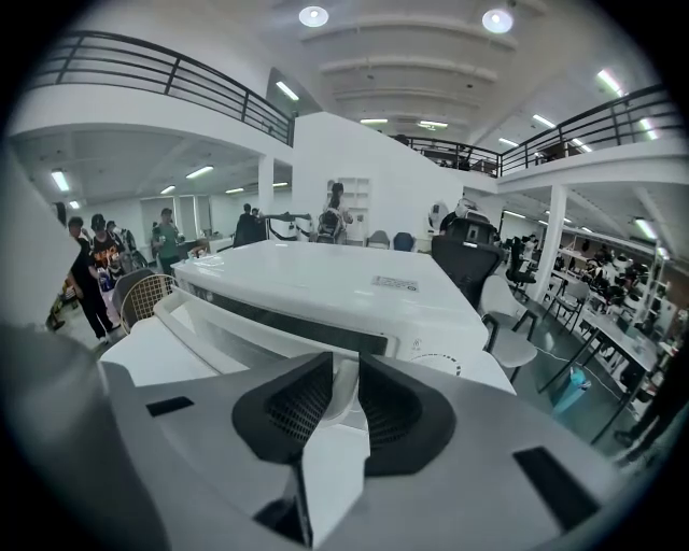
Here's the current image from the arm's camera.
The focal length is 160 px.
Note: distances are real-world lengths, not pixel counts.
The straight-line distance between the spot at pixel x=362, y=279 and the spot at pixel x=312, y=129 is 4.4 m.
The spot at pixel x=323, y=165 lies at roughly 3.2 m from the camera.
The spot at pixel x=361, y=147 appears at a camera distance of 2.9 m.
Comparing how far the spot at pixel x=356, y=141 and the spot at pixel x=362, y=279 are from the camera, the farther is the spot at pixel x=356, y=141.
The straight-line distance between the spot at pixel x=361, y=147 and the spot at pixel x=297, y=175 is 1.6 m.
